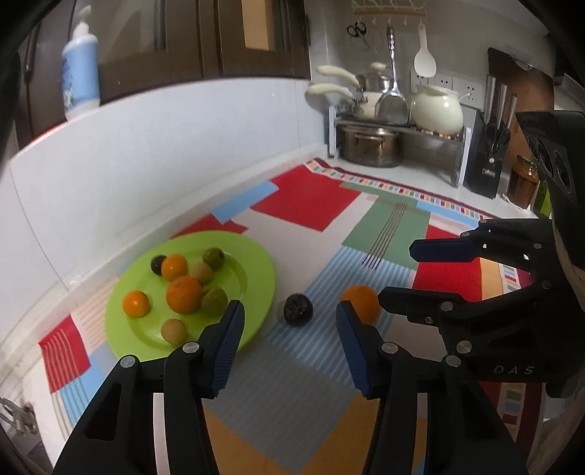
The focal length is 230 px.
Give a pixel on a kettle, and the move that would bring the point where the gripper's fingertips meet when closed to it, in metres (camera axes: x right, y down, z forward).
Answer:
(437,108), offset (0.356, -0.372, 0.246)

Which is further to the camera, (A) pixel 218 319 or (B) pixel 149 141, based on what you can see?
(B) pixel 149 141

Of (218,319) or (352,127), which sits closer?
(218,319)

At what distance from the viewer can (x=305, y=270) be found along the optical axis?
26.7 centimetres

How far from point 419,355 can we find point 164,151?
40.8 cm

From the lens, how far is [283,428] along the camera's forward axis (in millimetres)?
129

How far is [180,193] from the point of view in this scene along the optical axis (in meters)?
0.328

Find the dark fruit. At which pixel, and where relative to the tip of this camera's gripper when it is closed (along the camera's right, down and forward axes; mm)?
(298, 309), offset (8, 20, 64)

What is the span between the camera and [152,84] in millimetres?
252

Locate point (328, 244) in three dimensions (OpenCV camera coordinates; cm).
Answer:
(5.3, -0.4, 30.5)

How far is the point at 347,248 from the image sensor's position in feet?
0.969

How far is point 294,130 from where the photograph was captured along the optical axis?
1.660 feet

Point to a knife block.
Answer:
(488, 154)

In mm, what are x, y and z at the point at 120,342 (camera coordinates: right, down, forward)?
(-177, 99, 168)

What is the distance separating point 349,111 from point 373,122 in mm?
104

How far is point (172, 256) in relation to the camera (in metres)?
0.253

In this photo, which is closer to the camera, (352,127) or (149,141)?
(149,141)

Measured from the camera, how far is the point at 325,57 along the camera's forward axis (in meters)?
0.497

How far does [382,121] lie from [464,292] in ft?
1.593

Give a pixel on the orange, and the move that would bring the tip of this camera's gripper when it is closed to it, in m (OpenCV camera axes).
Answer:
[360, 303], offset (0.061, 0.013, 0.052)

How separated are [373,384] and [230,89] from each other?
440 millimetres
